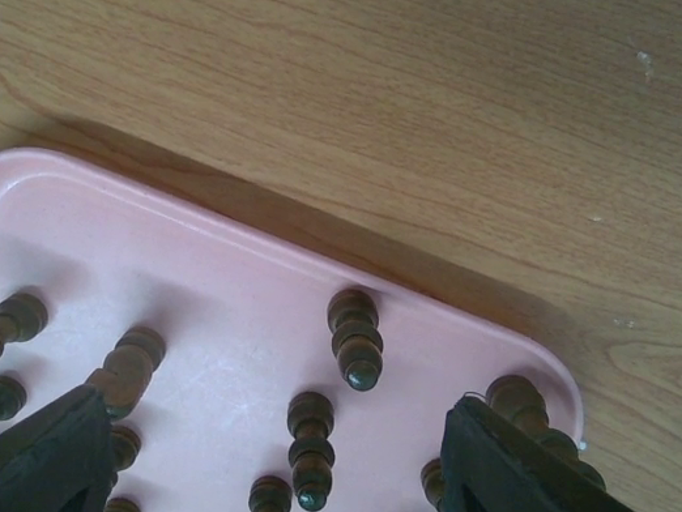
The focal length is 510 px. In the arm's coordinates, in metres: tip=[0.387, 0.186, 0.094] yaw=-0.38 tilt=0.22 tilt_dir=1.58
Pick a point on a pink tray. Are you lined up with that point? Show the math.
Pink tray: at (115, 254)
Going straight down, the gripper lands at: (302, 284)
Gap right in the picture ≈ -0.064 m
Gap up in the picture ≈ 0.009 m
Picture right, in the arm's axes = (cos(yaw), sin(yaw)) = (cos(-0.38), sin(-0.38)) = (0.929, -0.371)
Picture up, in the arm's axes = (-sin(yaw), cos(yaw)) = (0.371, 0.929)
Move = gap right × picture right + gap up × picture up = -0.064 × (0.929, -0.371) + 0.009 × (0.371, 0.929) = (-0.056, 0.032) m
New position = tip + move = (0.387, 0.186) + (-0.056, 0.032) = (0.331, 0.218) m
Length of the move = √((-0.056)² + 0.032²) = 0.064 m
Lined up (within 0.02 m)? 0.064 ≥ 0.02, so no
